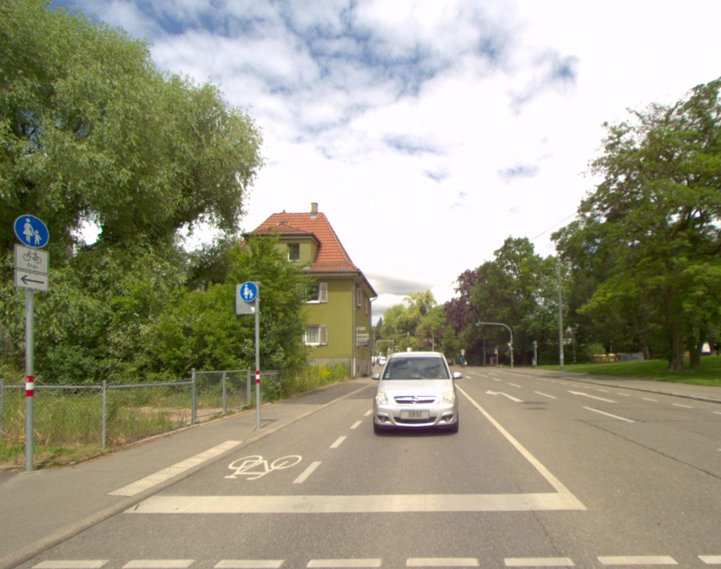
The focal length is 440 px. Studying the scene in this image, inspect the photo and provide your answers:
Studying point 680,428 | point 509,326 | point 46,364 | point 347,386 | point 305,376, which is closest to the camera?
point 680,428

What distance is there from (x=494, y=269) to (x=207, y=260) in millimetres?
46766

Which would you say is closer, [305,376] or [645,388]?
[645,388]

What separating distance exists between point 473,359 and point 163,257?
64.4 meters

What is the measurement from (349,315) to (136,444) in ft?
70.6

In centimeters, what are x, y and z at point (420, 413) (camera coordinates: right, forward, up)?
(119, 821, -247)

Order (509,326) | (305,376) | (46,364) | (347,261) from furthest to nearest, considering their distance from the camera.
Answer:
(509,326)
(347,261)
(305,376)
(46,364)

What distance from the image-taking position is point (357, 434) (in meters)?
8.96

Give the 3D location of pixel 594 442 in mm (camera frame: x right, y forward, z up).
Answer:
(4126, 6991, -2724)

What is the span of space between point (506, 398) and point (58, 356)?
15.4m

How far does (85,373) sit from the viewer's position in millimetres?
15990

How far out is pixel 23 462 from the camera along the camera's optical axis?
263 inches

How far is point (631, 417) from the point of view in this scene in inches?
392

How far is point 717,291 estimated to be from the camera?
22.4 metres

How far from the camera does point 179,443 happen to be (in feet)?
26.9

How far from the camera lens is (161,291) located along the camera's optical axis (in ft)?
61.1

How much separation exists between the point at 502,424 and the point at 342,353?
20151mm

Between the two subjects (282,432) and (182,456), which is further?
(282,432)

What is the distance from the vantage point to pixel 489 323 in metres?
65.9

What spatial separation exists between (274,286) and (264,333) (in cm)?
191

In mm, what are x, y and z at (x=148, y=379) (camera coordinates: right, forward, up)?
(-6837, 15337, -3194)

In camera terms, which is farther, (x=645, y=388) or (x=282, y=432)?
(x=645, y=388)

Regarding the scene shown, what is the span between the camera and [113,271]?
18.1m
